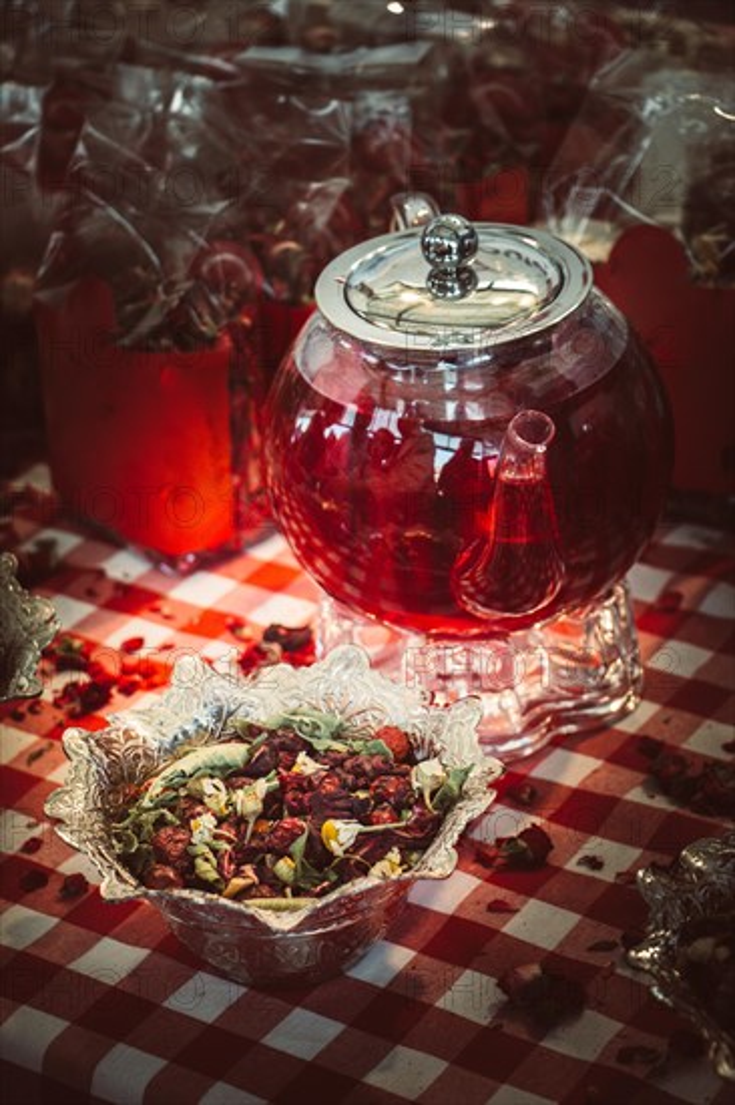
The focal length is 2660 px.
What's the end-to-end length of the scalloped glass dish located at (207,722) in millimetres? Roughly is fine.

around 158 millimetres

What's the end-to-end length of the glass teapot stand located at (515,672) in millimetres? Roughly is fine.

around 130 millimetres

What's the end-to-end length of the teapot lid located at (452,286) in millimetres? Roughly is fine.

around 104 millimetres

